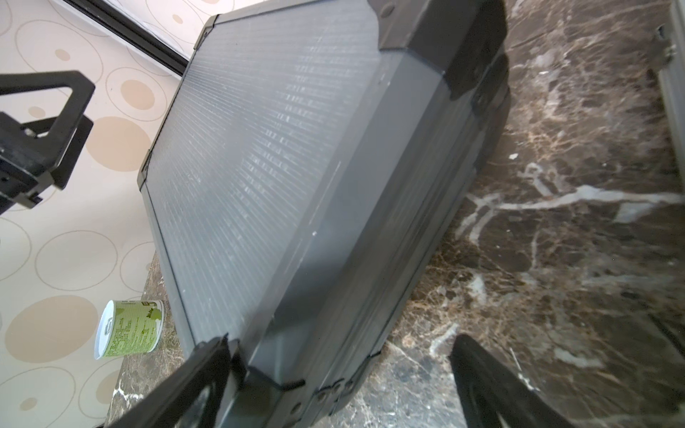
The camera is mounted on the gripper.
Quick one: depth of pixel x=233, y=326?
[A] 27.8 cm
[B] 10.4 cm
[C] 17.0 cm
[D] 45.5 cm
[B] 10.4 cm
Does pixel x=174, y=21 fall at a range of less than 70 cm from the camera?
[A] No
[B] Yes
[B] Yes
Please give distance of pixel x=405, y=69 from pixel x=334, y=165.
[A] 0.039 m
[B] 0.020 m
[A] 0.039 m
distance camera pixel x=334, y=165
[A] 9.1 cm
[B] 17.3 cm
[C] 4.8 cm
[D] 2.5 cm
[A] 9.1 cm
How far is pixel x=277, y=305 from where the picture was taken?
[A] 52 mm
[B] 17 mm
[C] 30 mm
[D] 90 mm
[D] 90 mm
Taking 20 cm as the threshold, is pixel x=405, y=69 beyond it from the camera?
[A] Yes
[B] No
[B] No
